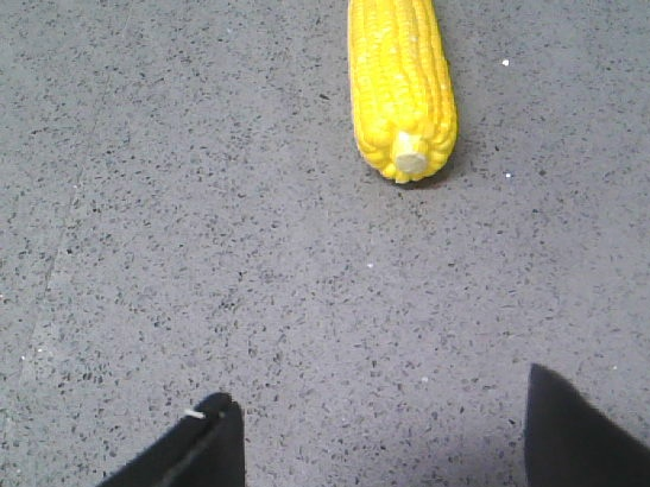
Tell me the gap between the fingertips and the corn. Report lengths in cm. -> ~18.7cm.
